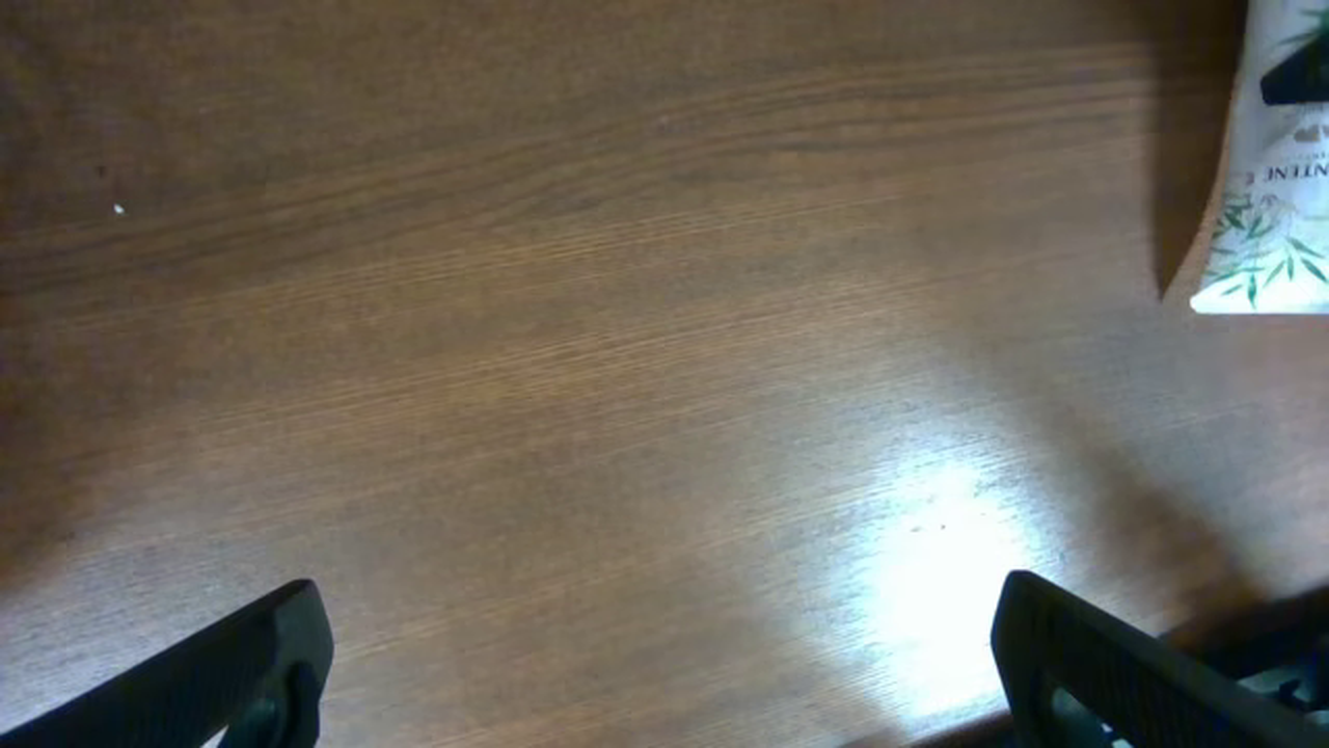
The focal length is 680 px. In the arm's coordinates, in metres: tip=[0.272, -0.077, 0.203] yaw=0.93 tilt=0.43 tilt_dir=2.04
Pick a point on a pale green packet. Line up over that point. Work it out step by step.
Pale green packet: at (1267, 277)
Where the gripper would land: (568, 413)
Gap right in the picture ≈ 0.358 m
Gap up in the picture ≈ 0.070 m
Picture right, in the arm's axes = (cos(yaw), sin(yaw)) = (cos(0.93), sin(0.93)) = (0.598, 0.802)
Picture up, in the arm's axes = (-sin(yaw), cos(yaw)) = (-0.802, 0.598)
Move = gap right × picture right + gap up × picture up = 0.358 × (0.598, 0.802) + 0.070 × (-0.802, 0.598) = (0.158, 0.329) m
Target = tip + move = (0.272, -0.077) + (0.158, 0.329) = (0.430, 0.252) m
Length of the move = √(0.158² + 0.329²) = 0.365 m
Lined up to begin with (within 0.02 m)? 0.365 ≥ 0.02, so no
